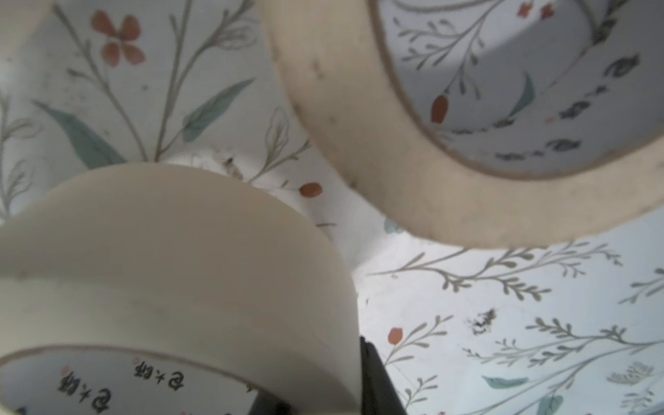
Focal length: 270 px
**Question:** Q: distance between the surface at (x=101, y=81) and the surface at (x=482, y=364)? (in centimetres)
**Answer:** Approx. 20.1 centimetres

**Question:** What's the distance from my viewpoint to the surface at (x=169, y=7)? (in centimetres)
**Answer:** Approx. 7.2 centimetres

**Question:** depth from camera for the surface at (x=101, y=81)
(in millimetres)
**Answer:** Approx. 79 millimetres

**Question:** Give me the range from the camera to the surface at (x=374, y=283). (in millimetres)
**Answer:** Approx. 119 millimetres

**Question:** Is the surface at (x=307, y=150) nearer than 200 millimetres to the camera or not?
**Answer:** Yes

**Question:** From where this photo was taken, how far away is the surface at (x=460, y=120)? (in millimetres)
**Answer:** Approx. 89 millimetres

